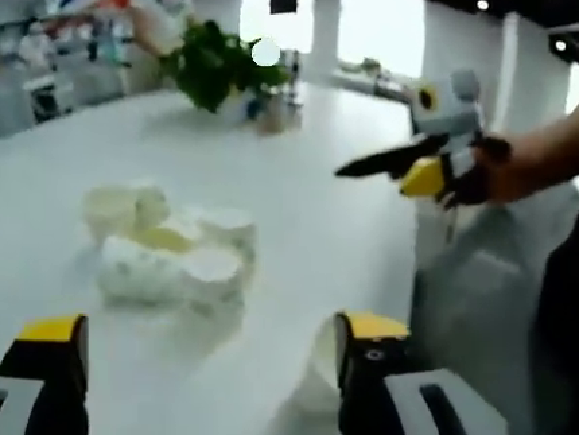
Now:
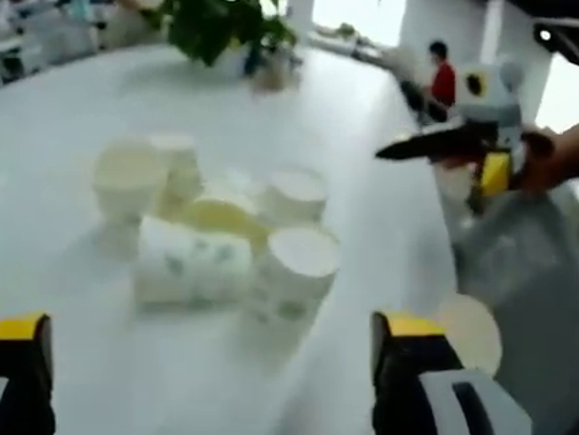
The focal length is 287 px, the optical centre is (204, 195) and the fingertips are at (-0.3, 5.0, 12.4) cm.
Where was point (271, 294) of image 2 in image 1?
[185, 295]
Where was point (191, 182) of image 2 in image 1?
[160, 215]
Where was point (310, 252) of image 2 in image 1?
[216, 263]
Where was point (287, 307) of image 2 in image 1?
[197, 308]
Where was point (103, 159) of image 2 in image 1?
[91, 194]
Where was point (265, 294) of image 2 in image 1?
[182, 295]
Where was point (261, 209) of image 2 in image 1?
[200, 235]
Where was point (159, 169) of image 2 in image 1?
[132, 204]
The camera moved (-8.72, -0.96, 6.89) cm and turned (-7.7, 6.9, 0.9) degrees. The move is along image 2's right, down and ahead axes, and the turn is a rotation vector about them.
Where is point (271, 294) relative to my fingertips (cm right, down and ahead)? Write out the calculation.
In image 1: (185, 295)
Lens distortion: small
Without the rotation = (185, 295) rotated by (7.7, -6.9, -0.9) degrees = (152, 255)
Disparity in x = 152 - 271 = -119 px
Pixels from centre = 152 - 204 = -52 px
Depth = (focal length * move right - pixels from centre * move ahead) / disparity = (287 * (-8.72) - (-52) * 6.89) / (-119) = (-2502.64 - (-358.28)) / (-119) = -2144.36 / (-119) = 18.0 cm
Right of the camera ≈ 4.4 cm
Down from the camera ≈ 6.6 cm
From the fingertips = (right, down, depth) - fingertips = (4.4, 6.6, 18.0) - (-0.3, 5.0, 12.4) = (4.7, 1.6, 5.6) cm
Would the fingertips close on that exact spot? no
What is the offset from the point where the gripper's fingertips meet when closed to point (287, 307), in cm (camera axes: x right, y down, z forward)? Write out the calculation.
In image 1: (197, 308)
Lens distortion: significant, but it mostly cancels in the depth
Without the rotation = (197, 308) rotated by (7.7, -6.9, -0.9) degrees = (165, 267)
Disparity in x = 165 - 287 = -122 px
Pixels from centre = 165 - 204 = -39 px
Depth = (focal length * move right - pixels from centre * move ahead) / disparity = (287 * (-8.72) - (-39) * 6.89) / (-122) = (-2502.64 - (-268.71)) / (-122) = -2233.93 / (-122) = 18.3 cm
Right of the camera ≈ 5.7 cm
Down from the camera ≈ 7.8 cm
From the fingertips = (right, down, depth) - fingertips = (5.7, 7.8, 18.3) - (-0.3, 5.0, 12.4) = (6.0, 2.8, 5.9) cm
Would the fingertips close on that exact spot? no
